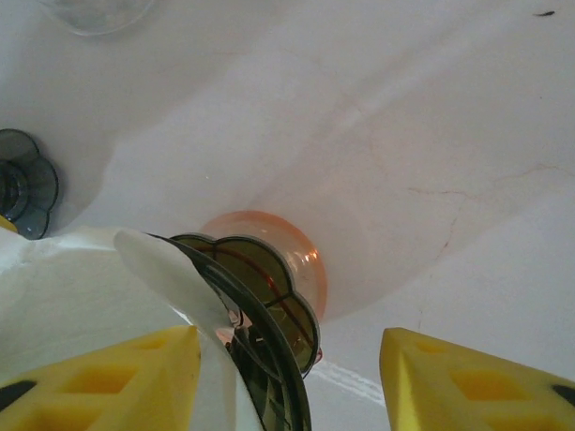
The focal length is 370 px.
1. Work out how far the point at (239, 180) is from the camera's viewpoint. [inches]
10.3 in.
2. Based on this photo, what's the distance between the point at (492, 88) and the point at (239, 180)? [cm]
17.8 cm.
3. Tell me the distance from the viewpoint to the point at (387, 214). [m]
0.248 m.
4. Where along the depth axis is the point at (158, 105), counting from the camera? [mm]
269 mm.
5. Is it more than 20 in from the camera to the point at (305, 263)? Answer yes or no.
No.
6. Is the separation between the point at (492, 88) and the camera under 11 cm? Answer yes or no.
No.
